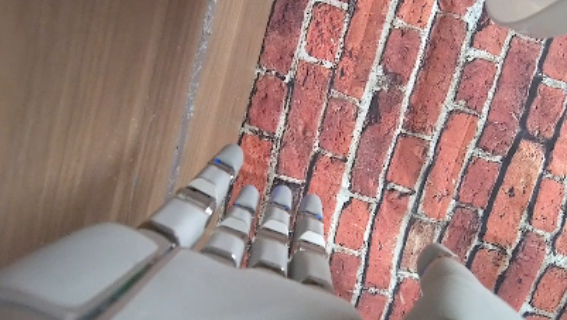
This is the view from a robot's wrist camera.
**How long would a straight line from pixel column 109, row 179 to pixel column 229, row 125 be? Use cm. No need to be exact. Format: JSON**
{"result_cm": 27}

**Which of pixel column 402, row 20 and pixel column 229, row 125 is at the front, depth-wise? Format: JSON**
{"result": "pixel column 229, row 125"}

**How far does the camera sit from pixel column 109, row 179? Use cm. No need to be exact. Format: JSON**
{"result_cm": 19}

